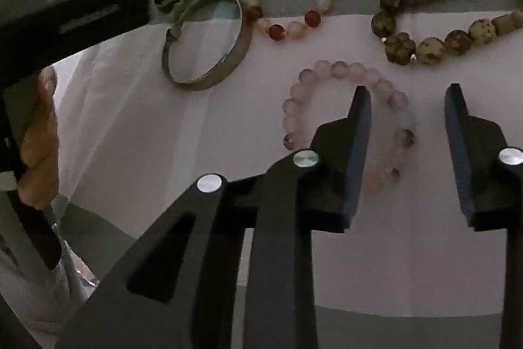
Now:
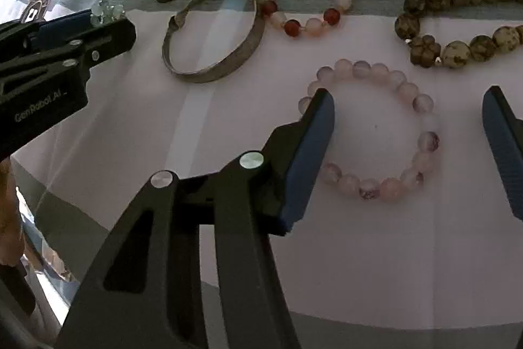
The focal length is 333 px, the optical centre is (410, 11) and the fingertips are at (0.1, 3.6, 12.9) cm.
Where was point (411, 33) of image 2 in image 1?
[387, 31]
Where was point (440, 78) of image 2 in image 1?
[416, 74]
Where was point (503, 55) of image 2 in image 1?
[480, 48]
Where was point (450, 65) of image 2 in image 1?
[425, 61]
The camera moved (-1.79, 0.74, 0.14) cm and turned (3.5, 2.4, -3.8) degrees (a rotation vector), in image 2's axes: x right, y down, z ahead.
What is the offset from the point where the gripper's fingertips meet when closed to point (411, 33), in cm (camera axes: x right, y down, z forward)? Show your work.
Match in image 1: (387, 31)
Lens distortion: small
Without the rotation = (387, 31) rotated by (-3.5, -2.4, 3.8) degrees = (371, 50)
Parallax in x = 371 - 411 = -40 px
Pixels from centre = 371 - 410 = -39 px
Depth = (focal length * move right - pixels from centre * move ahead) / parallax = (333 * (-1.79) - (-39) * 0.14) / (-40) = (-596.07 - (-5.46)) / (-40) = -590.61 / (-40) = 14.8 cm
Right of the camera = (x - centre x) * depth / focal length = (411 - 410) * 14.8 / 333 = 0.0 cm
Down from the camera = (y - centre y) * depth / focal length = (33 - 11) * 14.8 / 333 = 1.0 cm
Offset = (right, down, depth) - fingertips = (0.0, 1.0, 14.8) - (0.1, 3.6, 12.9) = (-0.1, -2.6, 1.9) cm
Between the fingers? no
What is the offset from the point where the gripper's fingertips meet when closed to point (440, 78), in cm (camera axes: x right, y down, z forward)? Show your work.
Match in image 1: (416, 74)
Lens distortion: small
Without the rotation = (416, 74) rotated by (-3.5, -2.4, 3.8) degrees = (397, 95)
Parallax in x = 397 - 440 = -43 px
Pixels from centre = 397 - 410 = -13 px
Depth = (focal length * move right - pixels from centre * move ahead) / parallax = (333 * (-1.79) - (-13) * 0.14) / (-43) = (-596.07 - (-1.82)) / (-43) = -594.25 / (-43) = 13.8 cm
Right of the camera = (x - centre x) * depth / focal length = (440 - 410) * 13.8 / 333 = 1.2 cm
Down from the camera = (y - centre y) * depth / focal length = (78 - 11) * 13.8 / 333 = 2.8 cm
Offset = (right, down, depth) - fingertips = (1.2, 2.8, 13.8) - (0.1, 3.6, 12.9) = (1.1, -0.8, 0.9) cm
Between the fingers? maybe
